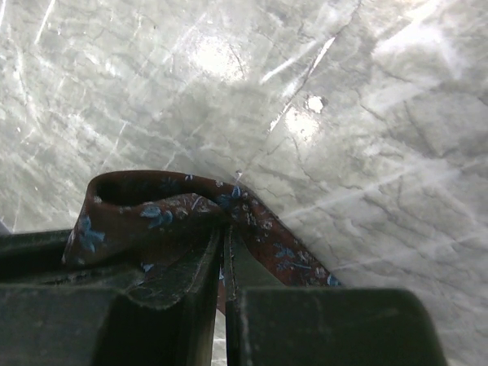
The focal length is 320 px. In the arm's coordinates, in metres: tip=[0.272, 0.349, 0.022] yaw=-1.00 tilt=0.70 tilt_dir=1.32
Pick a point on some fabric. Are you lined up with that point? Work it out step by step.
Fabric: pixel (151, 213)
Where the gripper would land if lowered straight down: (231, 226)
Gap right in the picture ≈ -0.001 m
Gap up in the picture ≈ 0.027 m
Picture right, in the arm's axes = (cos(yaw), sin(yaw)) = (cos(-1.00), sin(-1.00)) = (0.540, -0.841)
Picture up, in the arm's axes = (-sin(yaw), cos(yaw)) = (0.841, 0.540)
Move = gap right · picture right + gap up · picture up = -0.001 · (0.540, -0.841) + 0.027 · (0.841, 0.540) = (0.022, 0.015) m
Goal = tip + move = (0.272, 0.349) + (0.022, 0.015) = (0.294, 0.364) m
Distance to move = √(0.022² + 0.015²) = 0.027 m
Lined up (within 0.02 m)? 0.027 ≥ 0.02, so no
